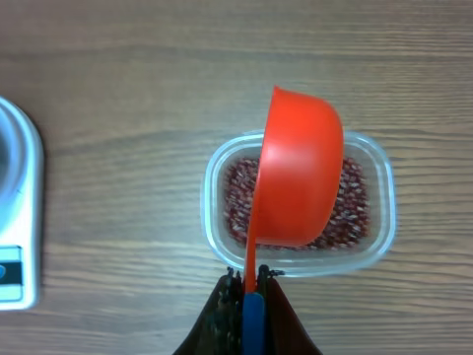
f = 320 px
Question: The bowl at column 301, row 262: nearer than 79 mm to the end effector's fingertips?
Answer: no

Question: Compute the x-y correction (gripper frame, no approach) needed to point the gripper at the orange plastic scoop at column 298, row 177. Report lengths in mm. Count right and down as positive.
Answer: (13, -27)

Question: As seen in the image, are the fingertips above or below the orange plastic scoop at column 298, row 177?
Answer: below

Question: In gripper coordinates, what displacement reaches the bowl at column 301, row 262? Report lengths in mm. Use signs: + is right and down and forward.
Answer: (35, 104, 140)

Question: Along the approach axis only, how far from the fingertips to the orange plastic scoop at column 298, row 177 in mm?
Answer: 23

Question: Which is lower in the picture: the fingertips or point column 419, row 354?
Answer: point column 419, row 354

